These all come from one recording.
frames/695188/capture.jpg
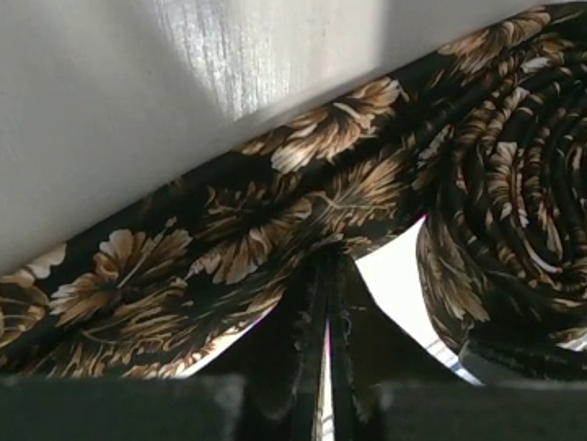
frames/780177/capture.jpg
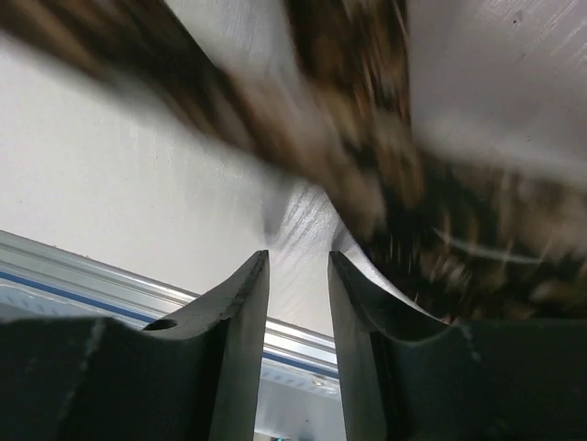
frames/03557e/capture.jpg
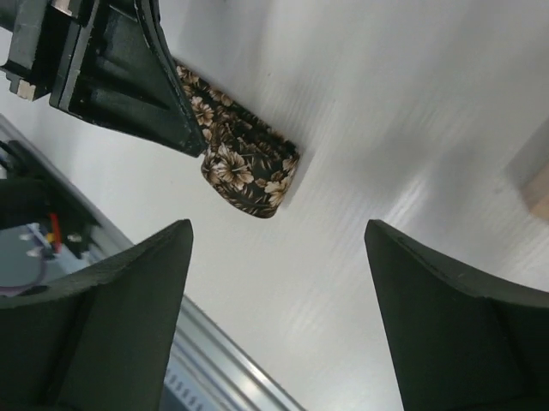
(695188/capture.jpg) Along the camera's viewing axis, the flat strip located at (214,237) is 10.5 centimetres out.
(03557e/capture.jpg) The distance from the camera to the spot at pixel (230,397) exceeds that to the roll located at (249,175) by 8.7 centimetres.
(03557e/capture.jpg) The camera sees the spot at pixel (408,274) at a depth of 10.7 centimetres.
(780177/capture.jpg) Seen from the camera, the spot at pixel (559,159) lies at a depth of 11.0 centimetres.
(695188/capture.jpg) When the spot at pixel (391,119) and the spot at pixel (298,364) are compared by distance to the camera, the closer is the spot at pixel (298,364).
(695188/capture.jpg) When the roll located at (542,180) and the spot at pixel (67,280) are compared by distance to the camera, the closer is the spot at pixel (67,280).
